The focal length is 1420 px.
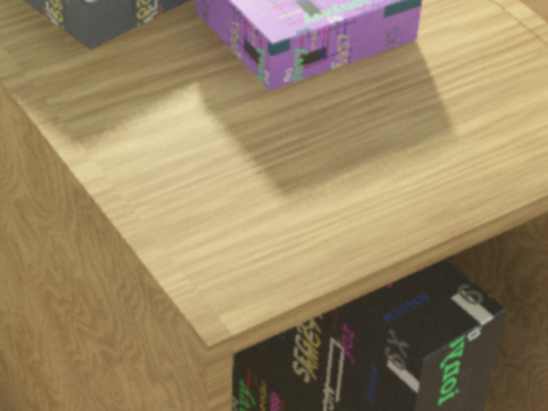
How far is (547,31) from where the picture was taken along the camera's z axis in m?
0.71

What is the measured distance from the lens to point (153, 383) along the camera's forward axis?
0.63 metres

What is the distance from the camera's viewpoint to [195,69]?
2.239ft

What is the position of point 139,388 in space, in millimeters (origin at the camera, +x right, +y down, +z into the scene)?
(-62, 84, 653)

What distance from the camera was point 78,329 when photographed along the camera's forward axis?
27.78 inches

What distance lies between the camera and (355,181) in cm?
62.9

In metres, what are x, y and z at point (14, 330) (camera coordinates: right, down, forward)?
(-0.150, 0.073, 0.823)

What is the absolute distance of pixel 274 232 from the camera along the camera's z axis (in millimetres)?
603

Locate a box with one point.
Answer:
[307, 5]

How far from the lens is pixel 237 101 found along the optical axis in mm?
666

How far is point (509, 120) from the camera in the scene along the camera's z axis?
664mm
